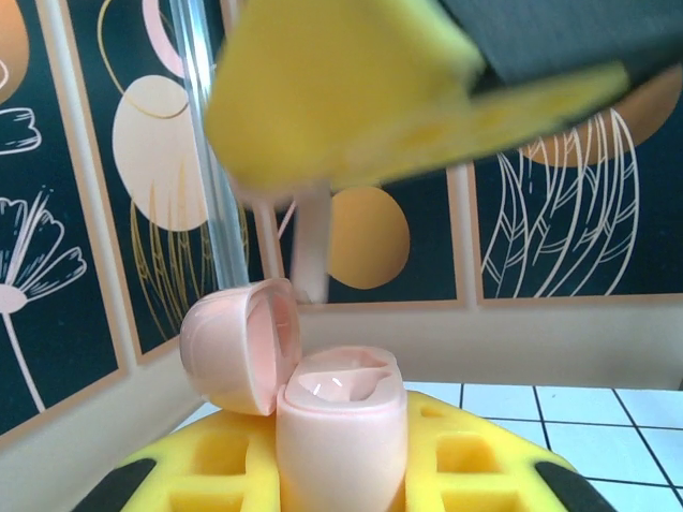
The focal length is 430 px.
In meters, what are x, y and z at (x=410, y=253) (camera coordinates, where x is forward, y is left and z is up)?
(0.713, -0.115, 0.004)

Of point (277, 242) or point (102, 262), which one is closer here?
point (102, 262)

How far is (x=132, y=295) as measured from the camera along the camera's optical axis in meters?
0.60

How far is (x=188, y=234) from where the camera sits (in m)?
0.72

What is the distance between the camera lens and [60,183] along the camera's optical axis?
50.8 centimetres

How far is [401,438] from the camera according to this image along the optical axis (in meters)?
0.07

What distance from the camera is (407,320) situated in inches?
28.87

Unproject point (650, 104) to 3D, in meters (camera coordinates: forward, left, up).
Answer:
(0.569, -0.416, 0.204)

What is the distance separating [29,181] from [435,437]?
55.3cm

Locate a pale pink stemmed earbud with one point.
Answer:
(310, 251)

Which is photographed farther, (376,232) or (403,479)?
(376,232)

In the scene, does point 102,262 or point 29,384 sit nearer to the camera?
point 29,384

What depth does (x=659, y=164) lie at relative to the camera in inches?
22.79

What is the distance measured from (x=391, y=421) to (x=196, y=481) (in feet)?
0.11

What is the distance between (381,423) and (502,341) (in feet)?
2.25

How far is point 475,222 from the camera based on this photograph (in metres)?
0.67

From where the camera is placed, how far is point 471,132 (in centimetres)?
7.3

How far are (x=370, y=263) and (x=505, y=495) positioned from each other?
67.5cm
